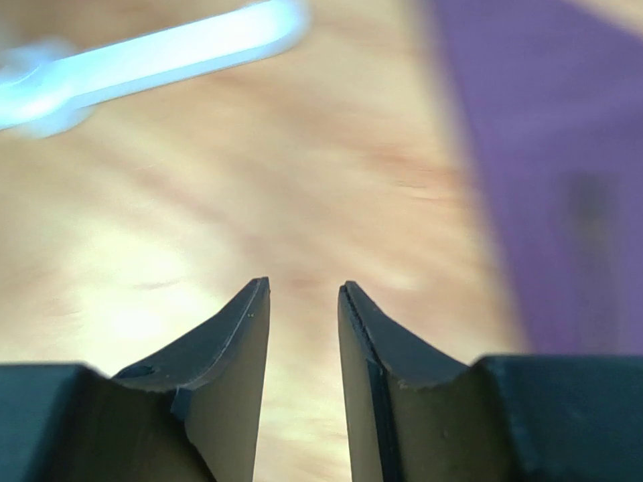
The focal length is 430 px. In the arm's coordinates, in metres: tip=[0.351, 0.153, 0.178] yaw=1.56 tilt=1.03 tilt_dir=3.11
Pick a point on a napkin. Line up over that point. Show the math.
Napkin: pixel (605, 140)
Going straight down, the gripper lands at: (297, 297)
Error right in the picture ~ 0.232 m
Error up in the picture ~ 0.115 m
Picture right, in the arm's axes = (cos(yaw), sin(yaw)) = (cos(1.56), sin(1.56)) = (0.011, 1.000)
Picture up, in the arm's axes = (-sin(yaw), cos(yaw)) = (-1.000, 0.011)
Move = error right * picture right + error up * picture up = 0.232 * (0.011, 1.000) + 0.115 * (-1.000, 0.011) = (-0.112, 0.233) m
New position = tip + move = (0.351, 0.153) + (-0.112, 0.233) = (0.239, 0.386) m
Distance to move = sqrt((-0.112)**2 + 0.233**2) = 0.259 m
Lined up to begin with (within 0.02 m)? 0.259 >= 0.02, so no
